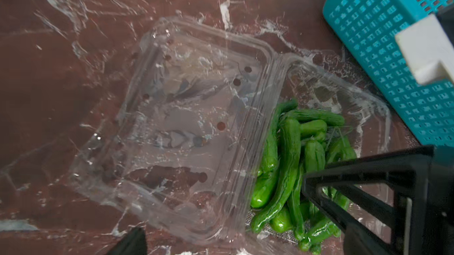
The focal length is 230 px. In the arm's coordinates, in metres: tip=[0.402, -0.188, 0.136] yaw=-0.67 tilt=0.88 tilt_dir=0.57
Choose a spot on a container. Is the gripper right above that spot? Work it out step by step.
Container: at (167, 163)
Going straight down, the gripper lands at: (195, 213)
Gap right in the image ≈ -0.027 m
Gap up in the image ≈ 0.041 m
Image right, in the arm's axes = (cos(yaw), sin(yaw)) = (cos(-0.67), sin(-0.67)) = (0.784, -0.621)
Image up, in the arm's axes = (-sin(yaw), cos(yaw)) = (0.621, 0.784)
Move = gap right × image right + gap up × image up = -0.027 × (0.784, -0.621) + 0.041 × (0.621, 0.784) = (0.004, 0.049) m
Target = tip + move = (0.402, -0.188) + (0.004, 0.049) = (0.406, -0.139) m
Length of the move = √(0.004² + 0.049²) = 0.049 m
Lined up (within 0.02 m)? 0.049 ≥ 0.02, so no
